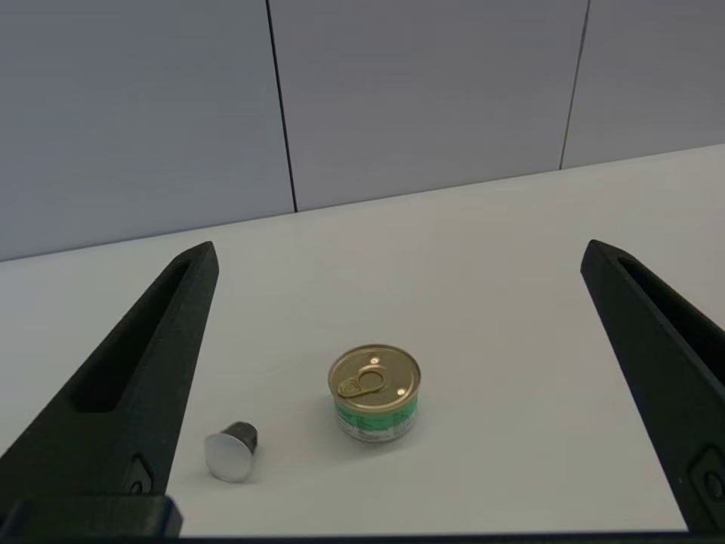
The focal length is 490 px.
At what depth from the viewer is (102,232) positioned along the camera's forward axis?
2.017 feet

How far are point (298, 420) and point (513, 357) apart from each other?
0.186m

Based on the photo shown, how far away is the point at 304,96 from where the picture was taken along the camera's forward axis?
23.37 inches

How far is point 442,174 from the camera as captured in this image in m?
0.697

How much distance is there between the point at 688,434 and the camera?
0.081 metres

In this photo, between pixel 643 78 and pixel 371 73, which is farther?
pixel 643 78

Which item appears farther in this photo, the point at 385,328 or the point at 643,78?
the point at 643,78

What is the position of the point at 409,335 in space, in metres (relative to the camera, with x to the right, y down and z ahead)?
(0.043, 0.058, 0.441)

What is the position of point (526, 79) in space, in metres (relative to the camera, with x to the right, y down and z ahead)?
(0.222, -0.260, 0.657)

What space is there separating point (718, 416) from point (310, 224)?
0.589 metres

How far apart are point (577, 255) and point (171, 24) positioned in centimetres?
50.5

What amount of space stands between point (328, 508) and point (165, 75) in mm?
478

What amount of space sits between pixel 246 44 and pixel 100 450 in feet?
1.844

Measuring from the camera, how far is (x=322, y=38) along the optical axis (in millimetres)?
564

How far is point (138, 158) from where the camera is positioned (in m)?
0.580

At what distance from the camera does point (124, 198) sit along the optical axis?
600mm

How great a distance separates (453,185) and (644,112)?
319 mm

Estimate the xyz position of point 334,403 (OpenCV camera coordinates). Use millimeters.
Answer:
(-22, 103, 380)

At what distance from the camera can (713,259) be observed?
0.514 meters

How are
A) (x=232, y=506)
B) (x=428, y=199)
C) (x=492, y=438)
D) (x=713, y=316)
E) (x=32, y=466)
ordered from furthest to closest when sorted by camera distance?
1. (x=428, y=199)
2. (x=713, y=316)
3. (x=492, y=438)
4. (x=232, y=506)
5. (x=32, y=466)

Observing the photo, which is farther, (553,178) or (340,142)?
(553,178)

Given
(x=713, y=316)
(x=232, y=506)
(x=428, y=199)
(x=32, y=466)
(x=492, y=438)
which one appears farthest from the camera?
(x=428, y=199)

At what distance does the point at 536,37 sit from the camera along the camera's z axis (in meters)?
0.630
